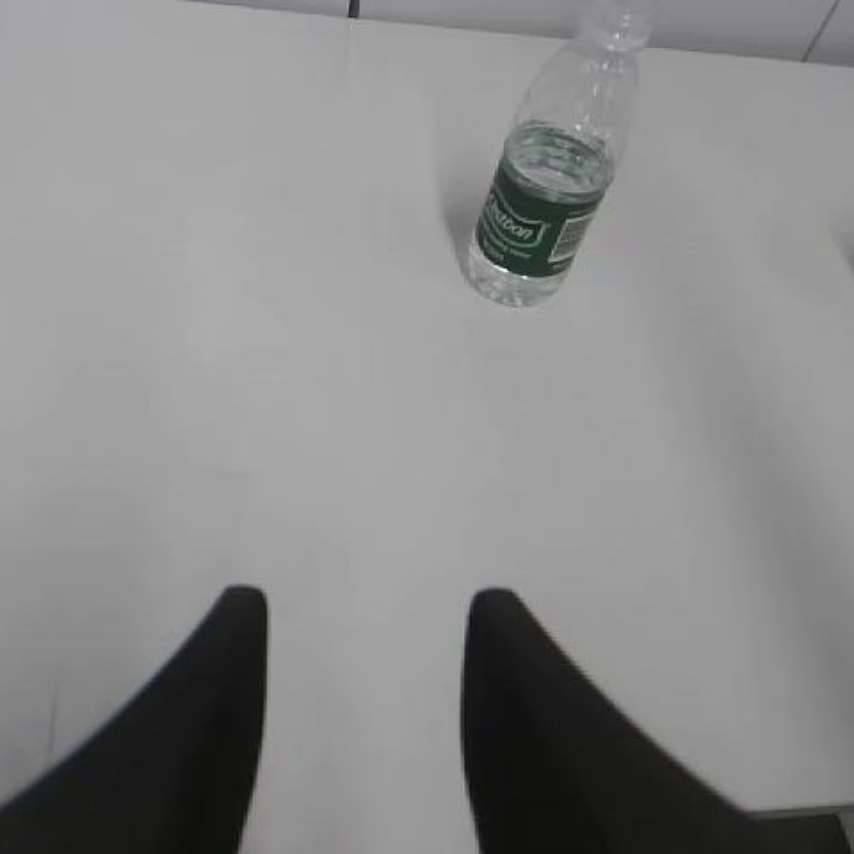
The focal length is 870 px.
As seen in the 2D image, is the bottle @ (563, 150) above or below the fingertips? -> The bottle @ (563, 150) appears above the fingertips in the 2D image.
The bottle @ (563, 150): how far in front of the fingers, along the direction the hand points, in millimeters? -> 336 millimeters or so.
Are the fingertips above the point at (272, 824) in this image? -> Yes.
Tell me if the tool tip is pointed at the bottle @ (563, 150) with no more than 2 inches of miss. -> no
